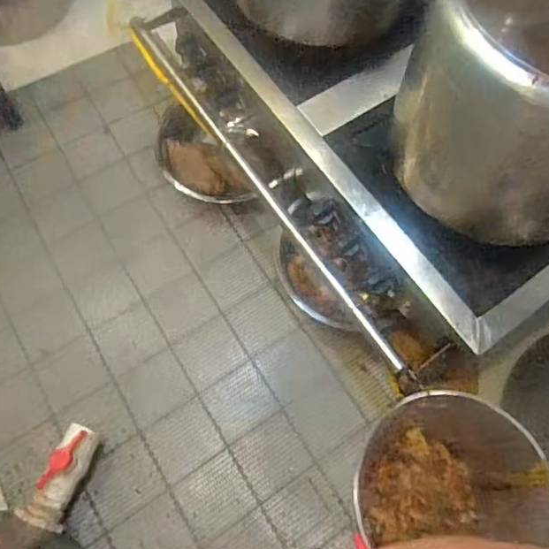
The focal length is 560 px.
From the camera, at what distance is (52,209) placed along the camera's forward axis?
1616 mm

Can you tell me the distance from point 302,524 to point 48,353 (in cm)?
73.9

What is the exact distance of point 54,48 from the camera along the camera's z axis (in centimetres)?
198.6

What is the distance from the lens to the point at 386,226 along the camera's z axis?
3.868 feet

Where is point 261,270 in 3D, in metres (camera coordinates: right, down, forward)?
(-0.035, -0.017, 1.532)

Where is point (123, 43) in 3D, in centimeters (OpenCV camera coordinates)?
(-52.6, -80.2, 186.3)

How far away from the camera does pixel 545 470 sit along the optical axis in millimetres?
1068

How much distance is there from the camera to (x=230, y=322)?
1.483 metres

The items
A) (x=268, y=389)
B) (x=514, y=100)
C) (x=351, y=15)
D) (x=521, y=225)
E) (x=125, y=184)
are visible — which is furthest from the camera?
(x=125, y=184)

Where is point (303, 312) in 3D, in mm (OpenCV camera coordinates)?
(76, 92, 1477)

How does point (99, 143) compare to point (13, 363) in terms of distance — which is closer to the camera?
point (13, 363)

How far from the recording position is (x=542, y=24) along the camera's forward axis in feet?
3.678

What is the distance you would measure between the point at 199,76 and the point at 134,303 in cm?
62.2

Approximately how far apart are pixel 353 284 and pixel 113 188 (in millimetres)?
803

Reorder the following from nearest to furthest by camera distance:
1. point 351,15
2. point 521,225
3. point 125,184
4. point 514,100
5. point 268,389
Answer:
1. point 514,100
2. point 521,225
3. point 351,15
4. point 268,389
5. point 125,184

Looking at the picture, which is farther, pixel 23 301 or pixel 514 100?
pixel 23 301

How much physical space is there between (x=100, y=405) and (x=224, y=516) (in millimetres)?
388

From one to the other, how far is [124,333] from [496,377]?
3.112ft

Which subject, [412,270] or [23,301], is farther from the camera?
[23,301]

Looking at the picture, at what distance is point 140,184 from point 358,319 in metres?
0.792

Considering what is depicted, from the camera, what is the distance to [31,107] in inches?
67.29

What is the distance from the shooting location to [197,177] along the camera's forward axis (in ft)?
5.128

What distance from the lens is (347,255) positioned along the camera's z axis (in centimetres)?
121.9
